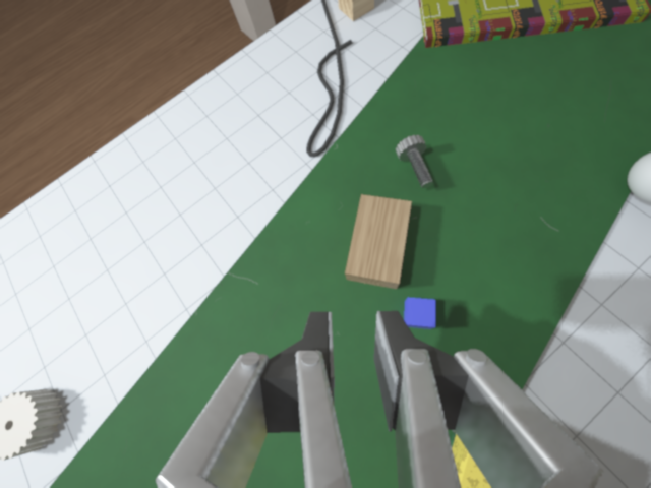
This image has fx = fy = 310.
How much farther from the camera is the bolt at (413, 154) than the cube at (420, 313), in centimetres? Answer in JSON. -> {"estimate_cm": 4.4}
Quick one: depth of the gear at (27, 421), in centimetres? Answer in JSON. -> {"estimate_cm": 22.3}
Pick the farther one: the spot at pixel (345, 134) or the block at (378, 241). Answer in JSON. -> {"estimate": "spot at pixel (345, 134)"}
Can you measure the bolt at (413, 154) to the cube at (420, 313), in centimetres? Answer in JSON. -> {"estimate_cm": 13.0}
